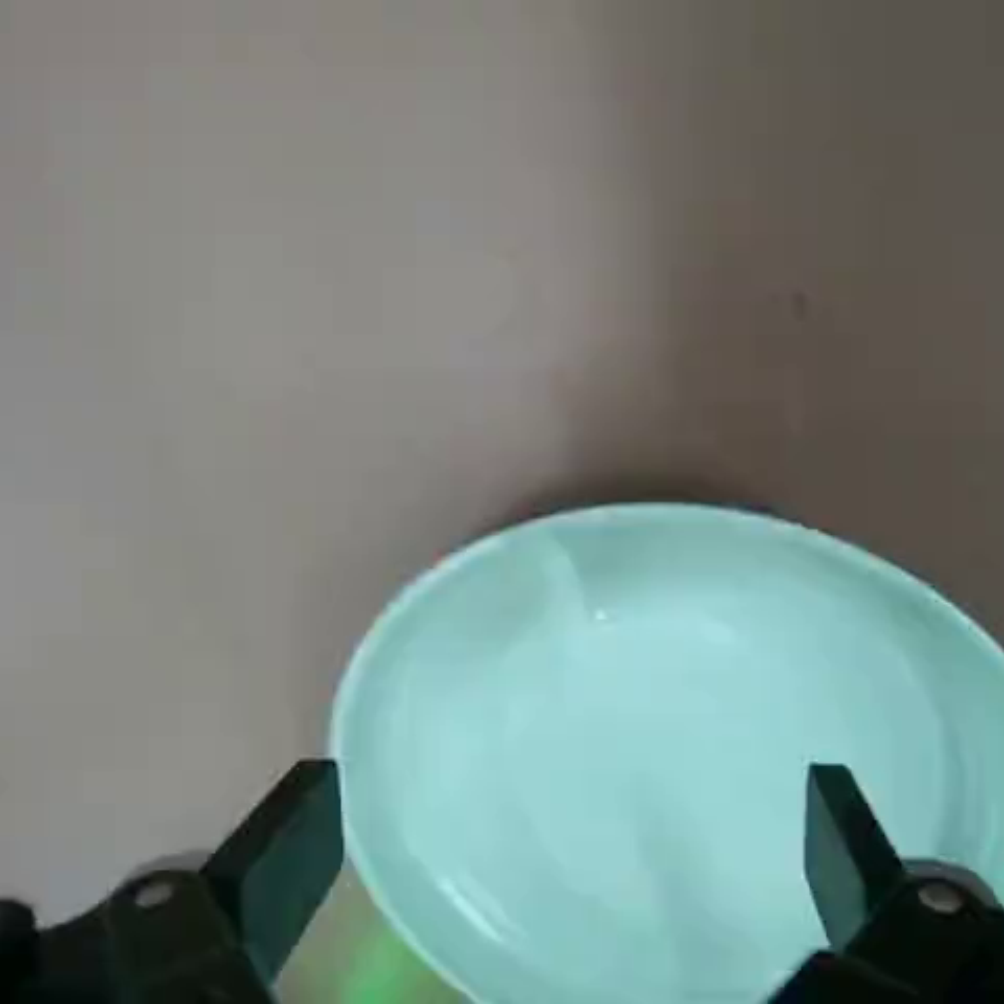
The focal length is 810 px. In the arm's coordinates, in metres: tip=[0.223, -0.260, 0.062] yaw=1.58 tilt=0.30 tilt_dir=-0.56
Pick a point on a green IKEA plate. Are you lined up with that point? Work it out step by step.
Green IKEA plate: at (586, 716)
Going straight down, the gripper lands at: (634, 613)
Error right in the picture ≈ -0.014 m
Error up in the picture ≈ -0.036 m
Picture right, in the arm's axes = (cos(yaw), sin(yaw)) = (cos(1.58), sin(1.58)) = (-0.009, 1.000)
Picture up, in the arm's axes = (-sin(yaw), cos(yaw)) = (-1.000, -0.009)
Move = error right × picture right + error up × picture up = -0.014 × (-0.009, 1.000) + (-0.036) × (-1.000, -0.009) = (0.036, -0.014) m
Target = tip + move = (0.223, -0.260) + (0.036, -0.014) = (0.259, -0.274) m
Length of the move = √(0.036² + (-0.014)²) = 0.039 m
Lined up (within 0.02 m)? 0.039 ≥ 0.02, so no
